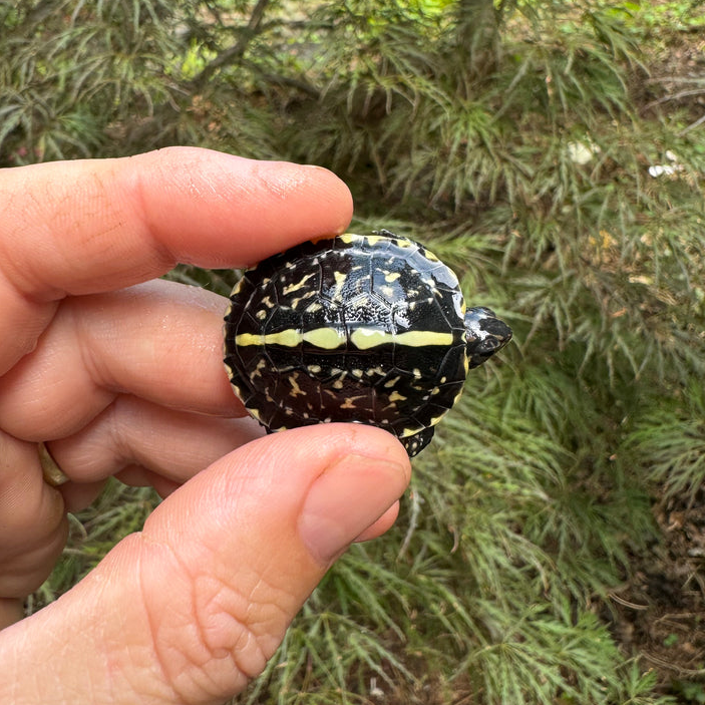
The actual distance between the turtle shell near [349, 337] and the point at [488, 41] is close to 72mm.
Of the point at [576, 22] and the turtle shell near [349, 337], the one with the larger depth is the point at [576, 22].
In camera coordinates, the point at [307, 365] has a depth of 111mm.
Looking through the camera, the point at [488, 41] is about 156mm away.
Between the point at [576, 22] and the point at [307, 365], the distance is 86mm.
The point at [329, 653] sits 154mm from the camera.
